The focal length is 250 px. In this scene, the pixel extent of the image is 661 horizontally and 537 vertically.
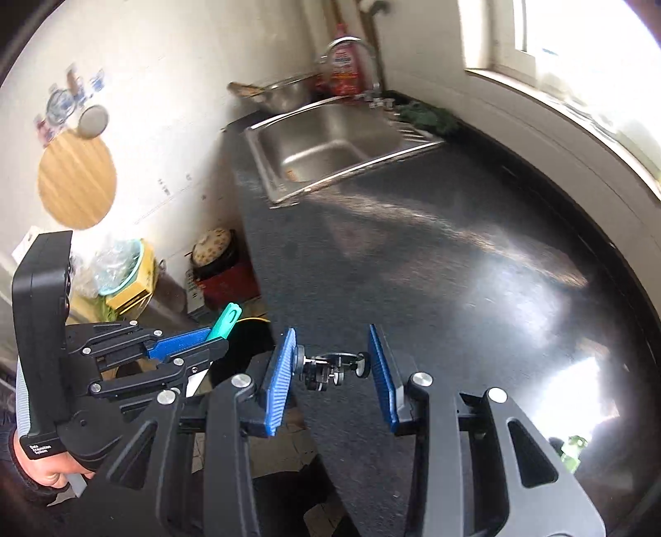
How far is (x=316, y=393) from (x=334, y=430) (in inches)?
1.83

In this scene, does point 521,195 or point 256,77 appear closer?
point 521,195

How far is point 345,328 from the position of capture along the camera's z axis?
292mm

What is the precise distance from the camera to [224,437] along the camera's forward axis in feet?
0.17

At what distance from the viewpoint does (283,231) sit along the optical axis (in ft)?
1.32

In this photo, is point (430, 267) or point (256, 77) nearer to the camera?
point (430, 267)

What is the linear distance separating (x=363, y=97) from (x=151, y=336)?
74.6 cm

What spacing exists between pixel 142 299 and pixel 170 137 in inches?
27.78

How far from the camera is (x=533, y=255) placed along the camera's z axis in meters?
0.28

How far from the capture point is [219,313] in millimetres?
1261

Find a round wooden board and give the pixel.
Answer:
(76, 177)

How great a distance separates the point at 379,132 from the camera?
61.2 cm

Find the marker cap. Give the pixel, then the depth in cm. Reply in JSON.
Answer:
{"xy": [226, 320], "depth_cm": 19.0}

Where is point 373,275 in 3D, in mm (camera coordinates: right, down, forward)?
(53, 6, 325)

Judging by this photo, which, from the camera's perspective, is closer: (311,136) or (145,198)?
(311,136)

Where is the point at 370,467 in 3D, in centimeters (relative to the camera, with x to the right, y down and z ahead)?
(3.9, 20.1, 19.8)

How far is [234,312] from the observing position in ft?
0.64

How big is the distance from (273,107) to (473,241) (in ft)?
2.44

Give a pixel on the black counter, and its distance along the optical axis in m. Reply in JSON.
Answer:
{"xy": [454, 269], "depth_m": 0.305}

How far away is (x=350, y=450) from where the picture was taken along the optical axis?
0.699 feet
